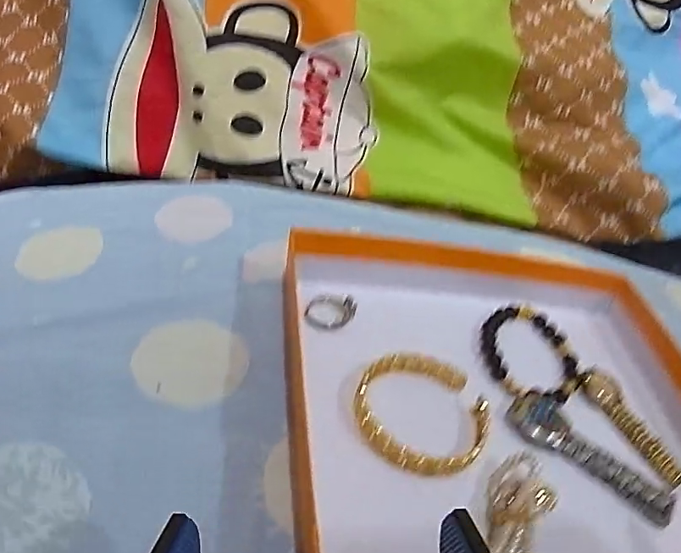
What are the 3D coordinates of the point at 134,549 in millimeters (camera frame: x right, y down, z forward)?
(-66, 84, 139)

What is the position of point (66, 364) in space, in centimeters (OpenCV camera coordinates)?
(-11.5, 3.3, 19.6)

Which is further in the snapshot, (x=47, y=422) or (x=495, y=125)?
(x=495, y=125)

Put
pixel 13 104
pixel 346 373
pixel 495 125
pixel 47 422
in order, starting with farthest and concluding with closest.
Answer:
pixel 495 125, pixel 13 104, pixel 346 373, pixel 47 422

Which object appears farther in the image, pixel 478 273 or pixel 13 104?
pixel 13 104

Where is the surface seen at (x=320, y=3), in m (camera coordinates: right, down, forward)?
(-0.014, -0.230, 0.393)

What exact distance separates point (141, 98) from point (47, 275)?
7.43 inches

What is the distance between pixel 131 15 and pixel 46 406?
320 mm

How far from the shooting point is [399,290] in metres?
0.275

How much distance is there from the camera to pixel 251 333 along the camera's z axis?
0.231 meters

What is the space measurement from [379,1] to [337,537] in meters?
0.409

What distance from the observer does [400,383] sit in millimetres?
221

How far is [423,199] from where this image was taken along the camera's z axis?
41.9 cm

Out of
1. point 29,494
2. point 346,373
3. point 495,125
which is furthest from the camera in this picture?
point 495,125

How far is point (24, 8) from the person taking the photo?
36.3 centimetres

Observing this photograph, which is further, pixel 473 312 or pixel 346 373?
pixel 473 312

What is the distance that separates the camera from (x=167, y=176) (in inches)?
15.05

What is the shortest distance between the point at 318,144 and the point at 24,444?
32.1cm

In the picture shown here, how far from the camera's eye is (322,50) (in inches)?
15.88

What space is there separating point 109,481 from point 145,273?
12.2 centimetres

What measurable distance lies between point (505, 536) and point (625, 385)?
13.9 centimetres

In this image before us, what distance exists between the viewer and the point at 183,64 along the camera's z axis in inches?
14.09

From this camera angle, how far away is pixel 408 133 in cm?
43.6
